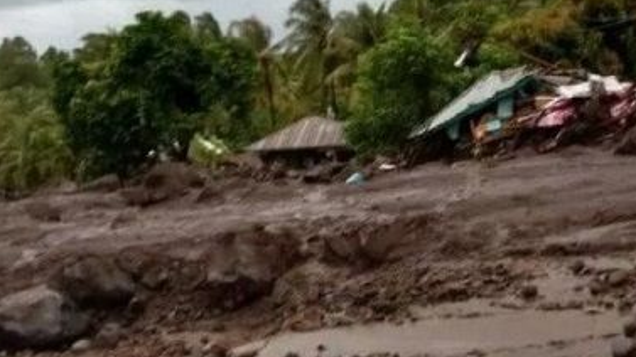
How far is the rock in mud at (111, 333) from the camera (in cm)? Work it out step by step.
Edge pixels: (95, 334), (124, 334)
True size ≈ 31.7 cm
Size in pixels = 124 - 95 = 29 px
Focal length ≈ 1260 px
Distance = focal length · true size / size in pixels = 1260 · 31.7 / 29 = 1377.3 cm
